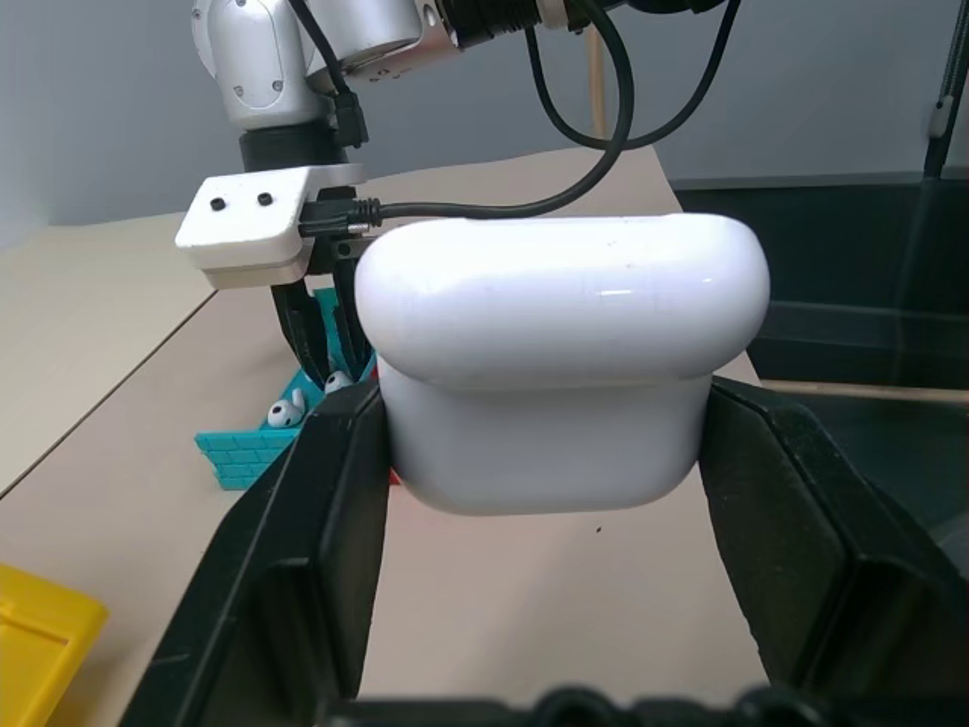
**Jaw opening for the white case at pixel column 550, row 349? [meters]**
It measures about 0.046m.

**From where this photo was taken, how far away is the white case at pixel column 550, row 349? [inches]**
About 2.8in.

